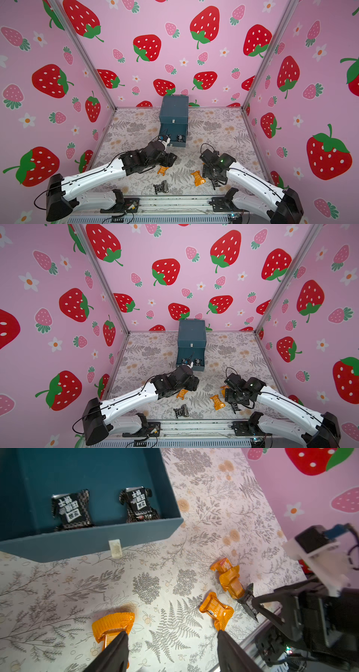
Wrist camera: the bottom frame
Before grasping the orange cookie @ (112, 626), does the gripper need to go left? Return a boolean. true
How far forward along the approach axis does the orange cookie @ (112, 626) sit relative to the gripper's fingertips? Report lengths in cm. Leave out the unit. 8.2
